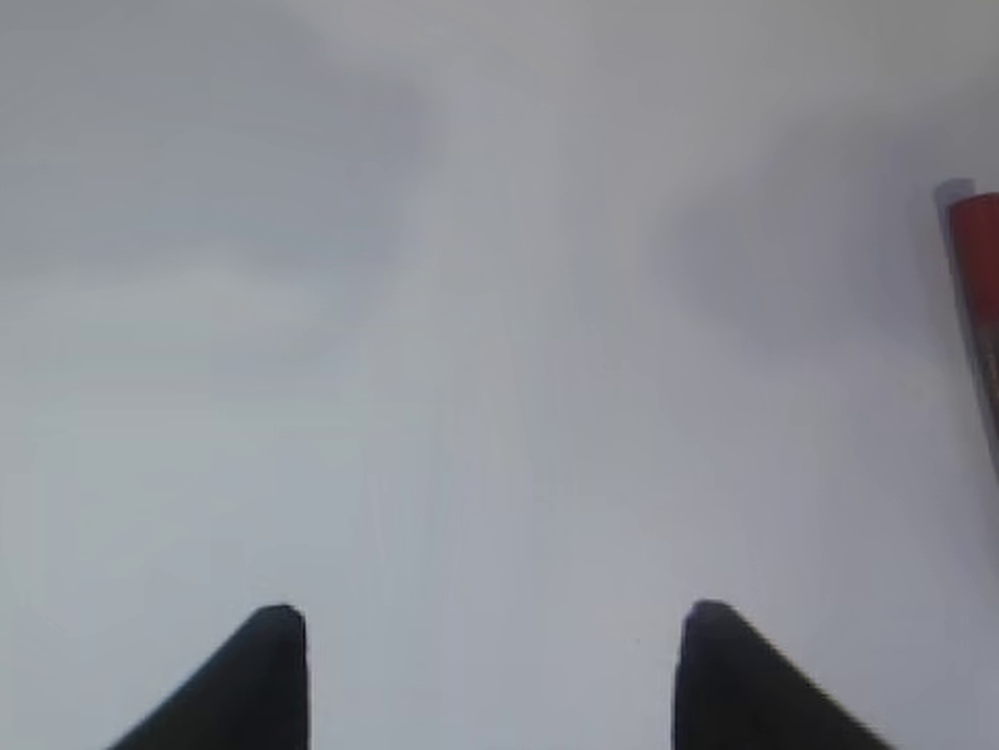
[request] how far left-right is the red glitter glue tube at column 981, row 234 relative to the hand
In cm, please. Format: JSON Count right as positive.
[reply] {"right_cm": 12.7}
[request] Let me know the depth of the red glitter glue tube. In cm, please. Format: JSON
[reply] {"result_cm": 26.4}
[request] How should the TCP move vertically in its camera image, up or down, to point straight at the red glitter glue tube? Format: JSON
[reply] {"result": "up"}
